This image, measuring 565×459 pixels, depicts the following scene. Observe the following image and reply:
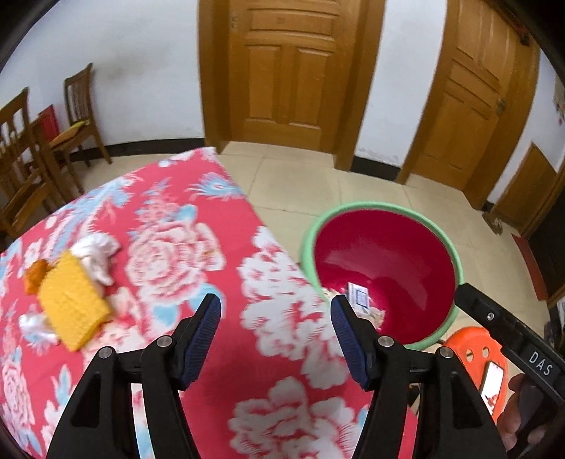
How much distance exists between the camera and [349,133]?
1150 millimetres

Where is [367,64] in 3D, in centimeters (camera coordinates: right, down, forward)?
(47.4, -93.2, 79.3)

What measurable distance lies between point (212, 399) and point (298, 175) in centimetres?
127.3

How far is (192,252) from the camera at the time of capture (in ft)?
0.744

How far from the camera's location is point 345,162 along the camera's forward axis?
1.309 meters

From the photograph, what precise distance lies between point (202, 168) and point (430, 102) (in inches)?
52.93

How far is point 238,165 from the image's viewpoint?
131.9cm

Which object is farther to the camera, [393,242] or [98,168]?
[98,168]

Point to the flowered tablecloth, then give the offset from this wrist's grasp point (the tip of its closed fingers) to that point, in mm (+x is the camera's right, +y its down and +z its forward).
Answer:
[169,226], offset (-135, -54, 120)

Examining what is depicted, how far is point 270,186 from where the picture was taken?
1.193m

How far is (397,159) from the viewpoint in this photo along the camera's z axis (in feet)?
3.992

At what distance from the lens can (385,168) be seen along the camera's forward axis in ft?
4.198

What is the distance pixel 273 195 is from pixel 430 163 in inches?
51.54

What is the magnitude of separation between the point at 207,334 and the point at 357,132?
1.350 meters

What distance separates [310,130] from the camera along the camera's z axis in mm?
1379

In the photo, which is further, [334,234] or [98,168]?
[98,168]

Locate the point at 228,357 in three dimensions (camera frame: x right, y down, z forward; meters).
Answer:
(-0.041, 0.098, 0.163)

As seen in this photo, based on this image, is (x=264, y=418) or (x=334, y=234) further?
(x=334, y=234)
